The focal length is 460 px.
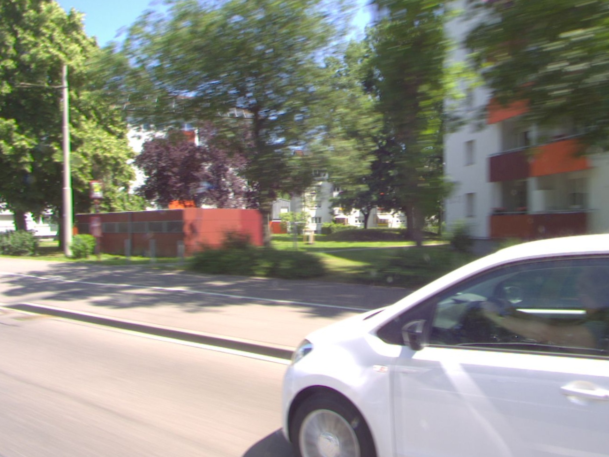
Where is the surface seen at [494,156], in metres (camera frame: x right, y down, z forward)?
(9.10, -3.30, 21.14)

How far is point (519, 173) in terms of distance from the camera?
62.1ft

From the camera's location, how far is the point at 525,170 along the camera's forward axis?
1861 centimetres

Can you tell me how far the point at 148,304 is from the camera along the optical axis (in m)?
9.04

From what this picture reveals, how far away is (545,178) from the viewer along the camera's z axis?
59.7 feet

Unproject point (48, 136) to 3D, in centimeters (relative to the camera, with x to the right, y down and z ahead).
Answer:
(-1640, -569, 3195)

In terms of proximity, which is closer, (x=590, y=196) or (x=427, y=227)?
(x=427, y=227)

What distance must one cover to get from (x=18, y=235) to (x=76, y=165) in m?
4.79

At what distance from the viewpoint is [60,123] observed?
28641 millimetres

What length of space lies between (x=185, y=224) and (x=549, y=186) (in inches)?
638

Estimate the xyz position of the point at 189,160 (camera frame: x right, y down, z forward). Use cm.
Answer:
(-928, -532, 3899)

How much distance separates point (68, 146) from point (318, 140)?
56.8ft

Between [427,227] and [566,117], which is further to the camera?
[427,227]

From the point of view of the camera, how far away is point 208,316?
7747 mm

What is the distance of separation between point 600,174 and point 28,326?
17006mm

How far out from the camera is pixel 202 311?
8181mm

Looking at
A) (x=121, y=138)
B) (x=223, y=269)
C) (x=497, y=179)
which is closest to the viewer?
(x=223, y=269)

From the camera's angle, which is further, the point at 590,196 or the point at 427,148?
the point at 590,196

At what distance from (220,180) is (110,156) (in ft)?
25.8

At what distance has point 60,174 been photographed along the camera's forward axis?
3080 centimetres

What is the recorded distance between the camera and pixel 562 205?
1777 centimetres

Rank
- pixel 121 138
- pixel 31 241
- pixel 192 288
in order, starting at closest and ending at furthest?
pixel 192 288 < pixel 31 241 < pixel 121 138

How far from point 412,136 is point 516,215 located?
12.5 meters
